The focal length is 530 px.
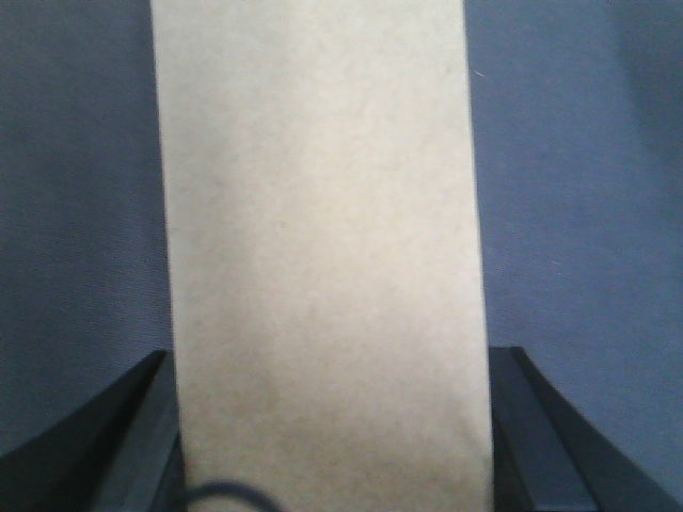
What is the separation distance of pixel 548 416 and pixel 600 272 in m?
0.360

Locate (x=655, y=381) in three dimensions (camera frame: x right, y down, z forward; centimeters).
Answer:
(24.4, 11.2, 39.8)

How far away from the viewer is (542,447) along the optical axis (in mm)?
73

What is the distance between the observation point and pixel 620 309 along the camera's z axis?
0.399 m

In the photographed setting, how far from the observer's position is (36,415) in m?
0.285

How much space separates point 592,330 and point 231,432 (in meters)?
0.373

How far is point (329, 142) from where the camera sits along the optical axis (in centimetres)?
8.5

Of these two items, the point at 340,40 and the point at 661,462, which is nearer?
the point at 340,40

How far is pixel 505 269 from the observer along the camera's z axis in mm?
375

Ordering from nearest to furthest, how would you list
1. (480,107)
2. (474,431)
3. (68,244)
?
(474,431)
(68,244)
(480,107)

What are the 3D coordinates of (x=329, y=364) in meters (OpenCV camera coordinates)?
(0.000, 0.020, 0.081)

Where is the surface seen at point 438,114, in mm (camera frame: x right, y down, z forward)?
(18, -19, 87)

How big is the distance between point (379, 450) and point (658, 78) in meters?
0.482

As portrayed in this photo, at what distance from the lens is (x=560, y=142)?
1.331ft

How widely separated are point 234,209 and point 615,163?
0.413 m

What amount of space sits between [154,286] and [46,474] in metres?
0.252

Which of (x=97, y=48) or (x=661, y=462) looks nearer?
(x=97, y=48)

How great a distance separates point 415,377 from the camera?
0.080 m

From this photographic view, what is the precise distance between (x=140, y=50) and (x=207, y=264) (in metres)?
0.284

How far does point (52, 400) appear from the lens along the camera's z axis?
28.7cm

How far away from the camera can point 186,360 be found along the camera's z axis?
0.083m

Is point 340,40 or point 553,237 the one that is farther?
point 553,237

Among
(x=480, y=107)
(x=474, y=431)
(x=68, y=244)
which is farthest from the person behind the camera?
(x=480, y=107)
